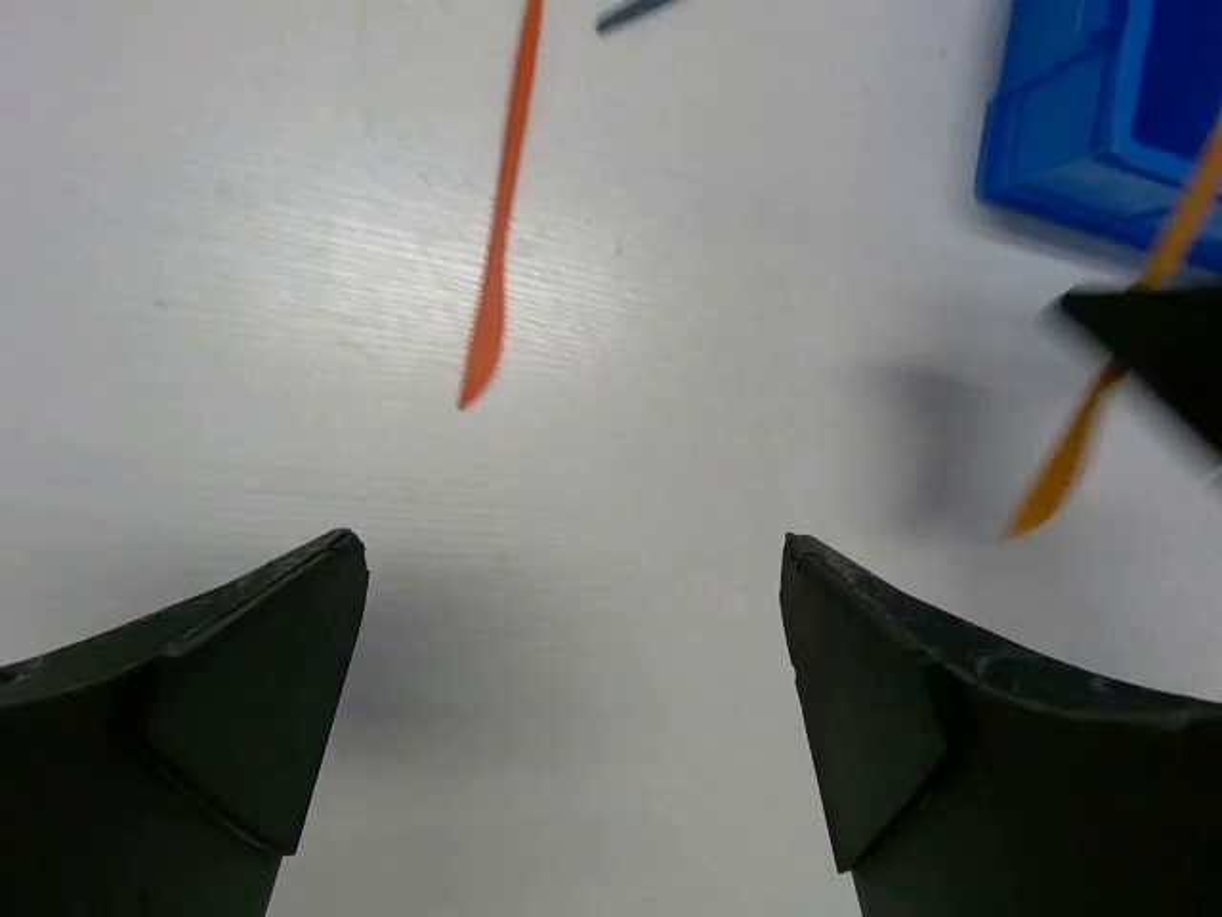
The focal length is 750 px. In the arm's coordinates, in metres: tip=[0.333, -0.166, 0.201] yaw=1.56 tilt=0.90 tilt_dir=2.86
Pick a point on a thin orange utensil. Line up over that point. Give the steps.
Thin orange utensil: at (485, 344)
Where the gripper would land: (448, 491)
Gap right in the picture ~ 0.016 m
Gap up in the picture ~ 0.064 m
Picture right, in the arm's axes = (cos(yaw), sin(yaw)) = (cos(1.56), sin(1.56)) = (0.011, 1.000)
Picture up, in the arm's axes = (-sin(yaw), cos(yaw)) = (-1.000, 0.011)
Move = gap right * picture right + gap up * picture up = 0.016 * (0.011, 1.000) + 0.064 * (-1.000, 0.011) = (-0.064, 0.017) m
Target = tip + move = (0.333, -0.166) + (-0.064, 0.017) = (0.269, -0.149) m
Length of the move = sqrt((-0.064)**2 + 0.017**2) = 0.066 m
Lined up already (within 0.02 m)? 0.066 >= 0.02, so no
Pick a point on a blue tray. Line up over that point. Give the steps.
Blue tray: at (1104, 106)
Where the gripper would land: (448, 491)
Gap right in the picture ~ 0.272 m
Gap up in the picture ~ 0.171 m
Picture right, in the arm's axes = (cos(yaw), sin(yaw)) = (cos(1.56), sin(1.56)) = (0.011, 1.000)
Picture up, in the arm's axes = (-sin(yaw), cos(yaw)) = (-1.000, 0.011)
Move = gap right * picture right + gap up * picture up = 0.272 * (0.011, 1.000) + 0.171 * (-1.000, 0.011) = (-0.168, 0.274) m
Target = tip + move = (0.333, -0.166) + (-0.168, 0.274) = (0.165, 0.108) m
Length of the move = sqrt((-0.168)**2 + 0.274**2) = 0.321 m
Lined up already (within 0.02 m)? 0.321 >= 0.02, so no
